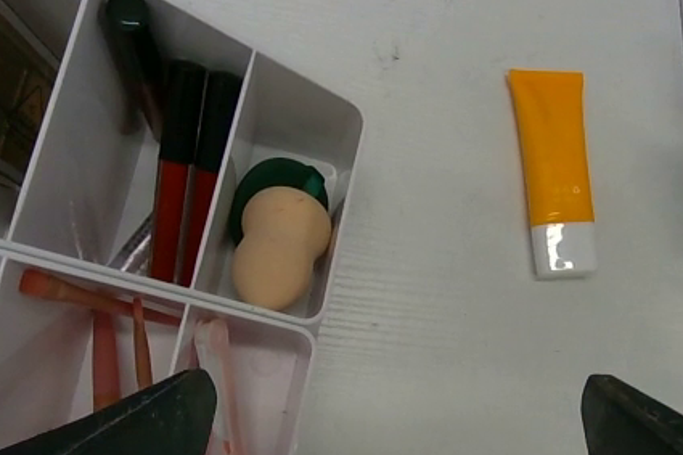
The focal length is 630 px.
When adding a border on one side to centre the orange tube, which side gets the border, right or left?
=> right
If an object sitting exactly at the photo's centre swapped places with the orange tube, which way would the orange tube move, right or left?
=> left
